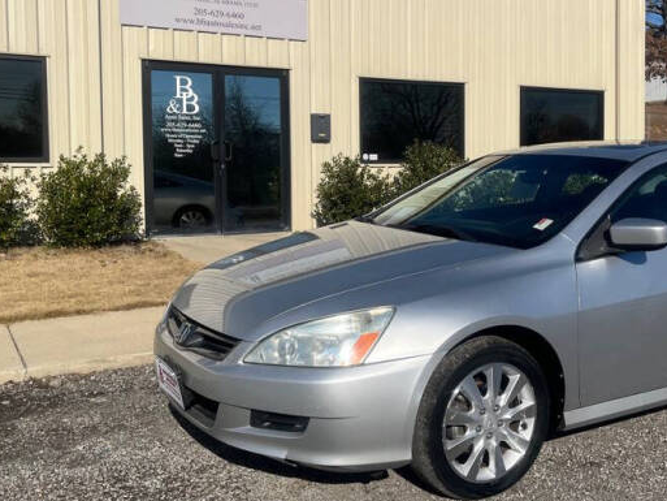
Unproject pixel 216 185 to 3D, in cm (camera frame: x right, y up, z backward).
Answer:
(-162, 91, -1151)

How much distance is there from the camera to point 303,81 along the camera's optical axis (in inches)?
470

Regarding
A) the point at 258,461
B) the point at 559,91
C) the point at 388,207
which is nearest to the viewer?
the point at 258,461

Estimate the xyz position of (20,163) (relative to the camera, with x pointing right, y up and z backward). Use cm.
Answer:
(-386, 108, -1037)

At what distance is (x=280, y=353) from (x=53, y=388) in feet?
8.46

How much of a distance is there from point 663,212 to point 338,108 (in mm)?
8366

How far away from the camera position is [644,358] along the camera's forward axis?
392 centimetres

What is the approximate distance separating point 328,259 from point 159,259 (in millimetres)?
5983

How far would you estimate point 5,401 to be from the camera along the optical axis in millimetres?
5178

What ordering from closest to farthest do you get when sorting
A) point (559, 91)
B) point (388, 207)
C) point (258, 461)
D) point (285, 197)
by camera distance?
point (258, 461), point (388, 207), point (285, 197), point (559, 91)

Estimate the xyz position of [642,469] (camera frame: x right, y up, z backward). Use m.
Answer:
(1.47, -1.04, -3.88)

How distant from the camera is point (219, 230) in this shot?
37.9 feet

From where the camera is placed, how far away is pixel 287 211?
12013mm

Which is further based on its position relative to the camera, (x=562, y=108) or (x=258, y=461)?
(x=562, y=108)

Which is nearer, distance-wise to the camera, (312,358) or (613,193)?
(312,358)

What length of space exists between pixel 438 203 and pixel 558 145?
96 centimetres

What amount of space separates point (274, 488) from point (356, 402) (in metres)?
0.78

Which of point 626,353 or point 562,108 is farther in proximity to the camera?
point 562,108

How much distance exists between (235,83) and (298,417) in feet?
28.7

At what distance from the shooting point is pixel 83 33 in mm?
10532

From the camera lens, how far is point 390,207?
532cm

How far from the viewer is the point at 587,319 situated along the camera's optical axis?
12.3 feet

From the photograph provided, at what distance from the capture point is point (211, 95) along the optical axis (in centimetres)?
1134
